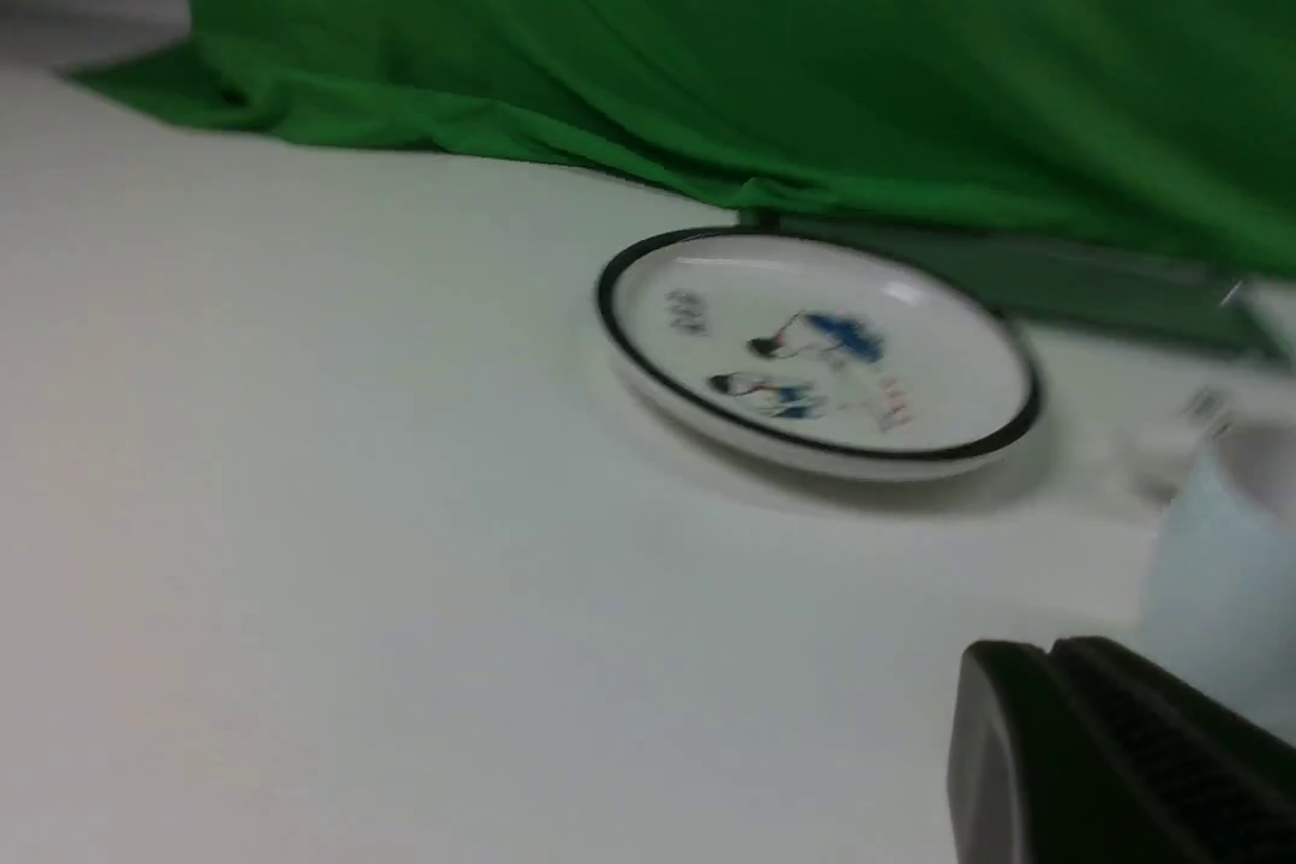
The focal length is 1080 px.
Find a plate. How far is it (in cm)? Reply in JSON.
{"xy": [814, 352], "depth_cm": 46.8}
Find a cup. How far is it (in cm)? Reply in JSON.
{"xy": [1267, 598], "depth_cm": 29.3}
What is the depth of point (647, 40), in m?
0.592
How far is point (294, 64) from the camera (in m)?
0.606
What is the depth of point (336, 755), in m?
0.264
